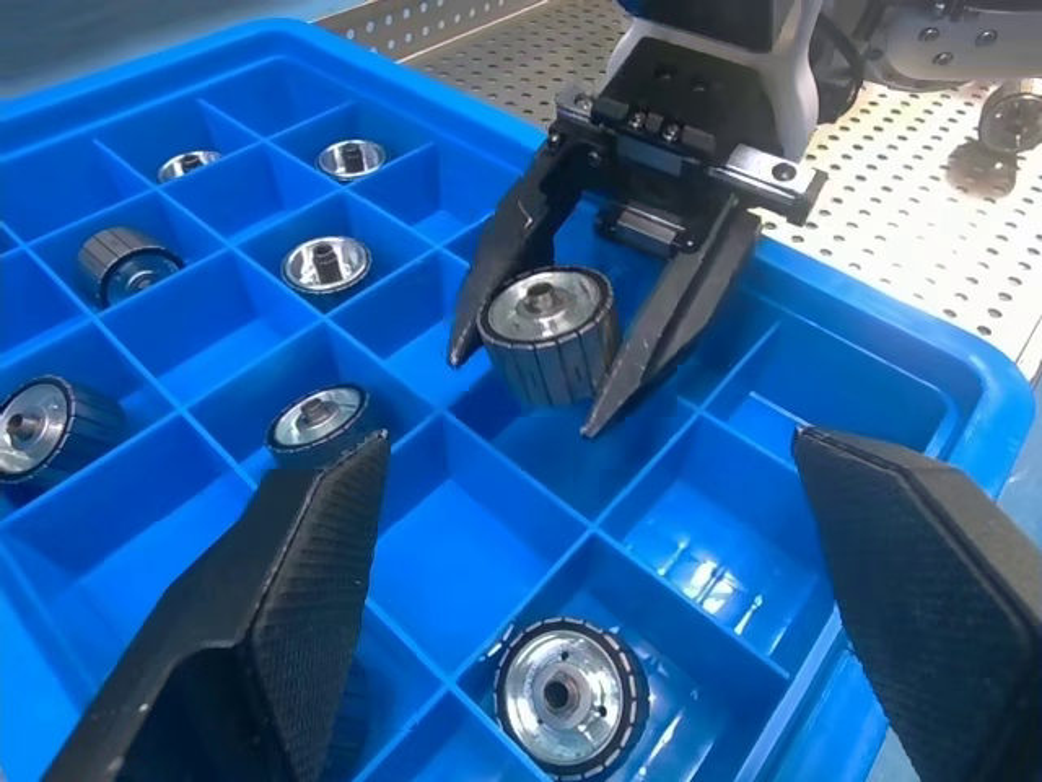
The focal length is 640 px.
The width of the held roller at column 544, row 331 is 3.3 centimetres.
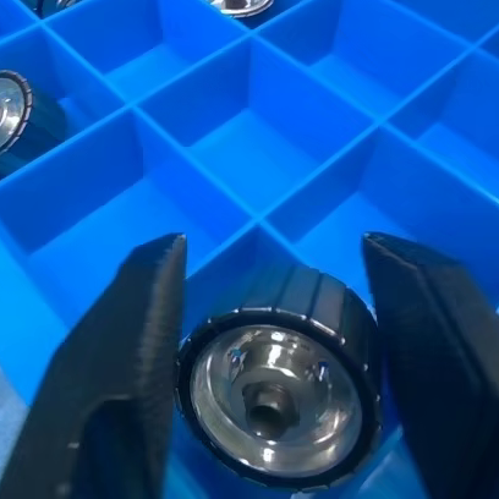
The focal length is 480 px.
The width of the roller at column 278, row 374 is 3.9 centimetres.
